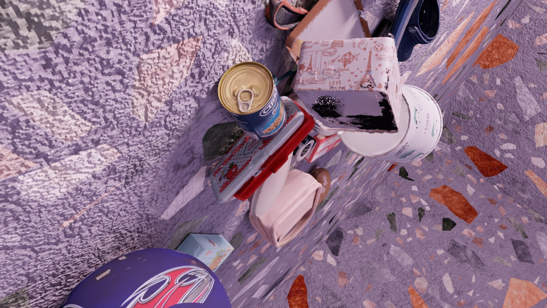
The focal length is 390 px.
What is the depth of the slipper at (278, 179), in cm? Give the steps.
Edges: (293, 101), (257, 216)
True size across the view ≈ 23.8 cm
Size in the image = √((293 - 257)² + (216 - 101)²) = 121 px
Depth = focal length · true size / size in the image = 390 · 23.8 / 121 = 76.7 cm
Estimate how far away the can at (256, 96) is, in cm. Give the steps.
Edges: (228, 68), (278, 131)
True size across the view ≈ 11.4 cm
Size in the image = √((278 - 228)² + (131 - 68)²) = 80 px
Depth = focal length · true size / size in the image = 390 · 11.4 / 80 = 55.6 cm
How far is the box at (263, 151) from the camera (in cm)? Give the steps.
Edges: (300, 108), (215, 198)
True size across the view ≈ 20.6 cm
Size in the image = √((300 - 215)² + (198 - 108)²) = 124 px
Depth = focal length · true size / size in the image = 390 · 20.6 / 124 = 64.8 cm
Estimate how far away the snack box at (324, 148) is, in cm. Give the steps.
Edges: (305, 158), (340, 137)
True size across the view ≈ 11.0 cm
Size in the image = √((340 - 305)² + (158 - 137)²) = 41 px
Depth = focal length · true size / size in the image = 390 · 11.0 / 41 = 104.6 cm
